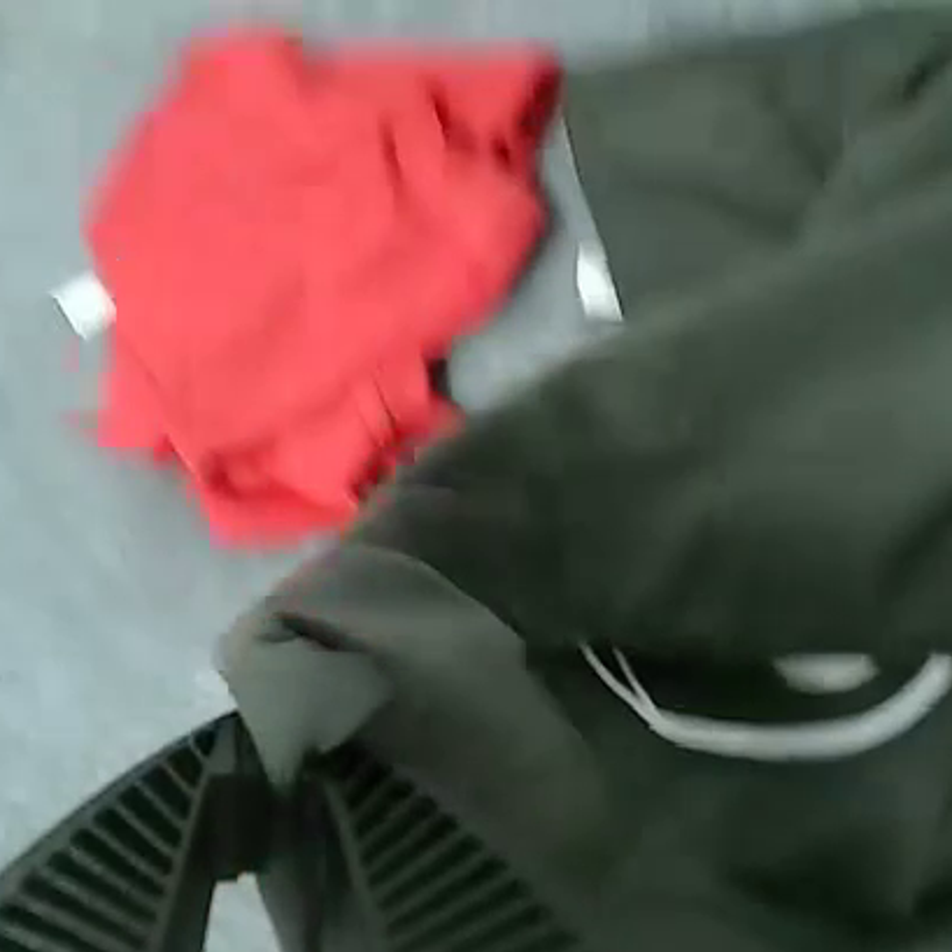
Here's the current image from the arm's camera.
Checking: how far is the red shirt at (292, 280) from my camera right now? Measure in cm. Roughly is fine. 33 centimeters
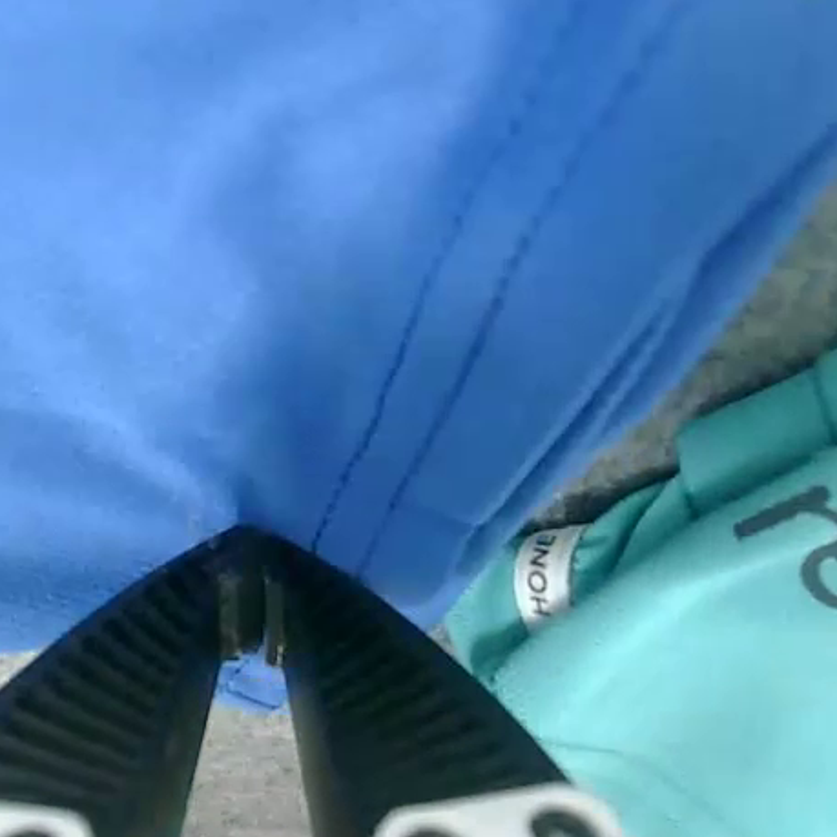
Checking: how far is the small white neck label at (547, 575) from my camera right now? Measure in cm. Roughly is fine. 13 centimeters
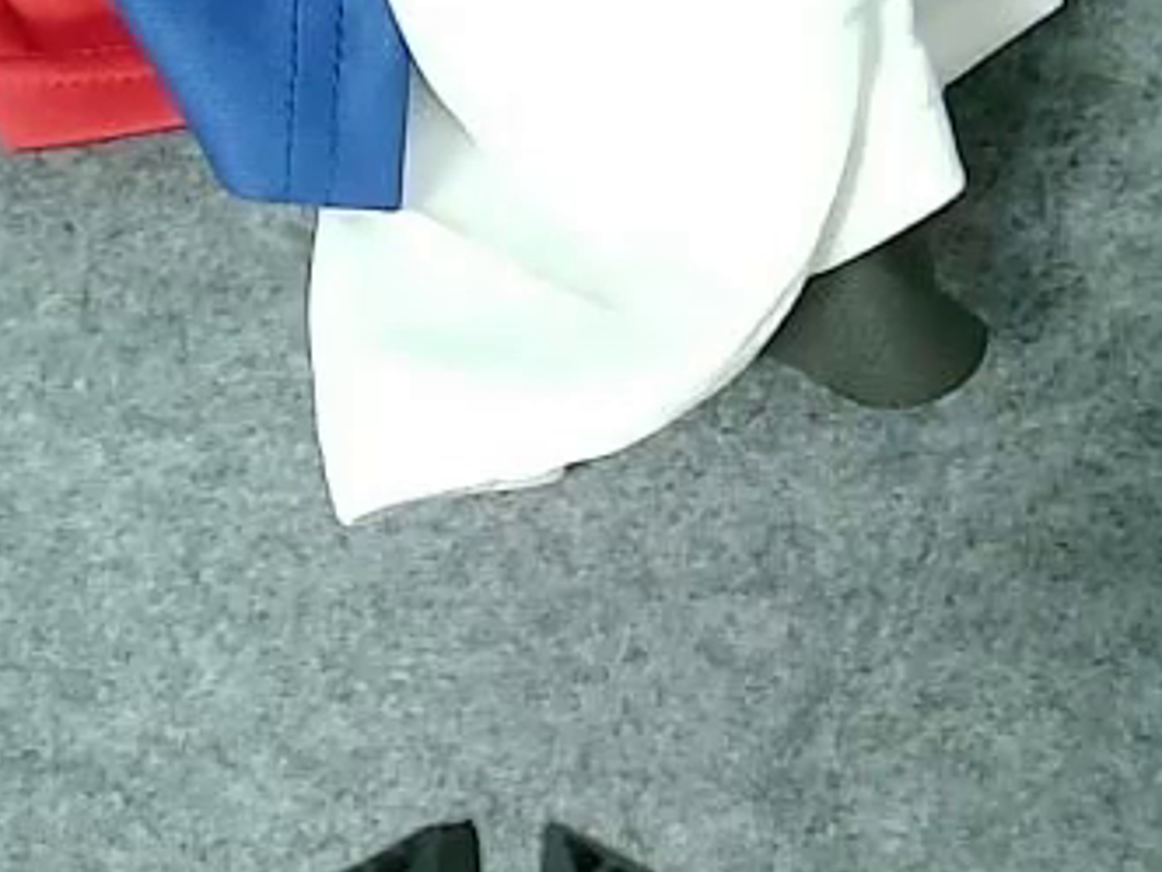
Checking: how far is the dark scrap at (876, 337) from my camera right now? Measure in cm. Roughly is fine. 19 centimeters
